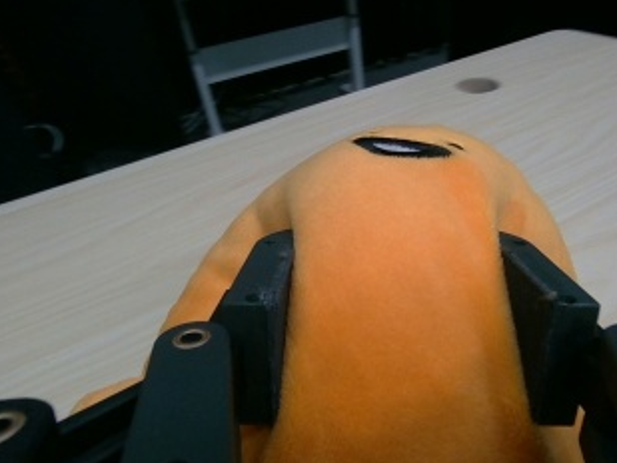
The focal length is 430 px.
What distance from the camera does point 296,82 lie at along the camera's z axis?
231.2cm

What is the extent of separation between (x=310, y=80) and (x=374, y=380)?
2448 mm

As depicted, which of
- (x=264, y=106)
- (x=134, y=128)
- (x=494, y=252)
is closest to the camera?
(x=494, y=252)

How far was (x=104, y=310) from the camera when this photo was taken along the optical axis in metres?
0.298

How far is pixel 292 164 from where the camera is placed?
411mm

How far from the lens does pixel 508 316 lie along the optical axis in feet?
0.266

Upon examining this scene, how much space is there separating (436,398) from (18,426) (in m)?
0.061

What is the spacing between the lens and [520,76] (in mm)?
496

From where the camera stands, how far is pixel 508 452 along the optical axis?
0.235ft

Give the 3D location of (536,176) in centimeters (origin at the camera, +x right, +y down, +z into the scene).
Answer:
(18.5, -4.5, 33.6)

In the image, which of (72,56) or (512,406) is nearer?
(512,406)

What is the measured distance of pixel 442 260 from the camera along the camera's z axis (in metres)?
0.085

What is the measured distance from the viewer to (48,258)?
1.161ft

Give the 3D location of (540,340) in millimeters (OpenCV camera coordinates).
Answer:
(40, 19, 70)

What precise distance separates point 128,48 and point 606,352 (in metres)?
1.697

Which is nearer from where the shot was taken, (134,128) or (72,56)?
(72,56)

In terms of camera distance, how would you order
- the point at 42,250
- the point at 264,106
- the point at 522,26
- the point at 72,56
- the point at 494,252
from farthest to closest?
the point at 264,106
the point at 72,56
the point at 522,26
the point at 42,250
the point at 494,252

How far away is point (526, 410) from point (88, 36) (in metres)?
1.738

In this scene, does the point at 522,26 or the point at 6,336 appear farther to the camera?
the point at 522,26

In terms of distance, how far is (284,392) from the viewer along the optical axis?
0.263 feet

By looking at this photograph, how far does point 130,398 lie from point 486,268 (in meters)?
0.068

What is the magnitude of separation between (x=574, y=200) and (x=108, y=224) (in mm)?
372

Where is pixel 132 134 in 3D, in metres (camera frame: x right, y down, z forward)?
(-0.658, -0.366, 1.712)
